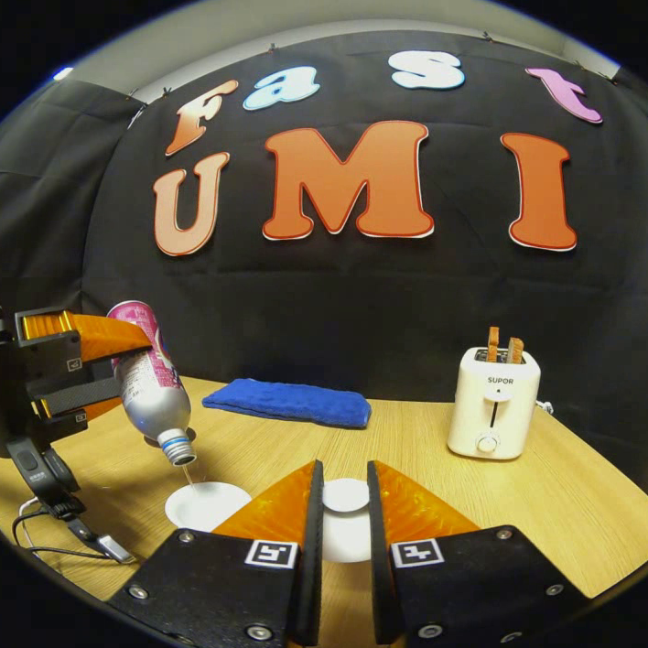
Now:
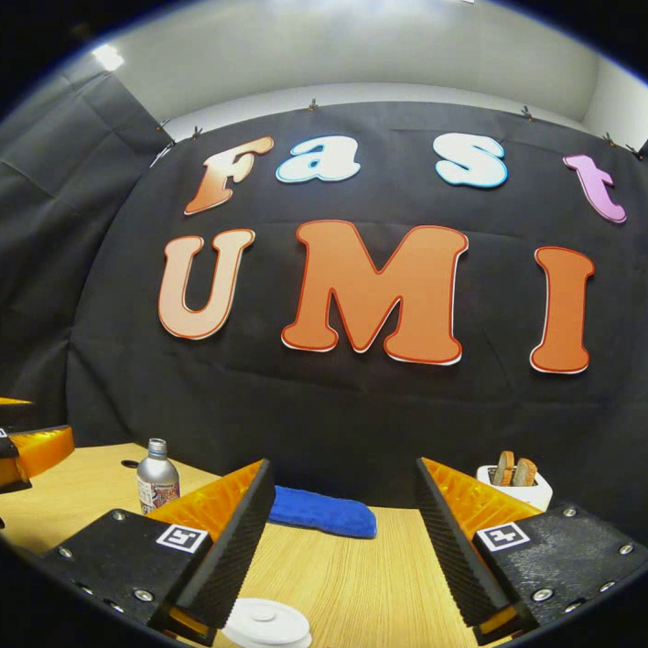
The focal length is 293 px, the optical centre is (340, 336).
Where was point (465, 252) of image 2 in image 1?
[426, 138]
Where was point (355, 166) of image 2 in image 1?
[315, 86]
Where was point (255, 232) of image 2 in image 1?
[230, 153]
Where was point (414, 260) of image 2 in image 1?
[375, 148]
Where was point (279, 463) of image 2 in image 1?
[277, 356]
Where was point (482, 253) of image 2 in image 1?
[444, 139]
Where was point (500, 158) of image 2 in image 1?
[456, 67]
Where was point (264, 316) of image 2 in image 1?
[246, 218]
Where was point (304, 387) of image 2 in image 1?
[289, 278]
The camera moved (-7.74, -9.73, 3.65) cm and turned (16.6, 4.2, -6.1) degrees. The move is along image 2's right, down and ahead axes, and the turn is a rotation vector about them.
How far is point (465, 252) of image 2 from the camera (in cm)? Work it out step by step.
In image 1: (426, 138)
Lens distortion: too large to triangulate
Depth ≈ 54.4 cm
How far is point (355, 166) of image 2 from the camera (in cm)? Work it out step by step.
In image 1: (315, 86)
Lens distortion: too large to triangulate
Depth ≈ 68.0 cm
